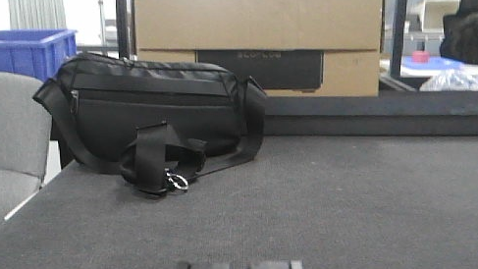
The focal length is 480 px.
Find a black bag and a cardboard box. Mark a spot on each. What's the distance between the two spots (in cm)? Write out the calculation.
Black bag: at (129, 118), depth ≈ 74.0 cm
Cardboard box: at (288, 29), depth ≈ 87.1 cm
Difference in the image plane ≈ 30.8 cm
Depth difference = 87.1 - 74.0 = 13.1 cm
Straight-line distance = √(difference in the image plane² + depth difference²) = √(30.8² + 13.1²) = 33.5 cm
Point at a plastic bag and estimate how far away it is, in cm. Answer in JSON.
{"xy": [450, 80], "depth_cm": 155.3}
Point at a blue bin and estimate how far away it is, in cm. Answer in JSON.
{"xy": [26, 52], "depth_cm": 135.0}
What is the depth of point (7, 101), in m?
1.107
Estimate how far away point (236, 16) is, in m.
0.866
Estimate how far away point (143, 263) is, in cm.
47.6
